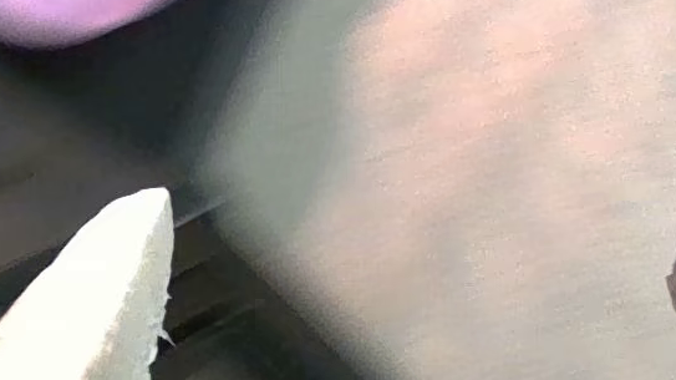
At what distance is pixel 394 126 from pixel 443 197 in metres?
0.036

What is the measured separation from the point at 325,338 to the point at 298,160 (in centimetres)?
9.1

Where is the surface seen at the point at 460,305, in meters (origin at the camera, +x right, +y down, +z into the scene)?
(0.053, 0.051, 0.345)

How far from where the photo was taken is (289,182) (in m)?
0.366

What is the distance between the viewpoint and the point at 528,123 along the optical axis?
0.306 meters

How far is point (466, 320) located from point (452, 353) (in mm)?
19

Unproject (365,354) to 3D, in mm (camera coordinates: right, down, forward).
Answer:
(13, 79, 379)

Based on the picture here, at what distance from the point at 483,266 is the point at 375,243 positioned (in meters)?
0.050

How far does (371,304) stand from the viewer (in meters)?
0.367

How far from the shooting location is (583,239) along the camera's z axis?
30.9 cm

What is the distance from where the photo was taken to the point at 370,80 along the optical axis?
0.331 m

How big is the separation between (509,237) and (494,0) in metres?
0.092

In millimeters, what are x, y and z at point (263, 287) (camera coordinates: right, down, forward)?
(-37, 49, 395)

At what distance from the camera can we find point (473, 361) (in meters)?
0.351

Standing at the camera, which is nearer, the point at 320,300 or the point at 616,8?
the point at 616,8

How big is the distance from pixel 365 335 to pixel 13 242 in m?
0.165

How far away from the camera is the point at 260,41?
0.349 metres

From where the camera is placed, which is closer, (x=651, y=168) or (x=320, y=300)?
(x=651, y=168)

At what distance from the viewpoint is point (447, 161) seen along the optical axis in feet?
1.071

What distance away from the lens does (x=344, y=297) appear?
37.3 centimetres
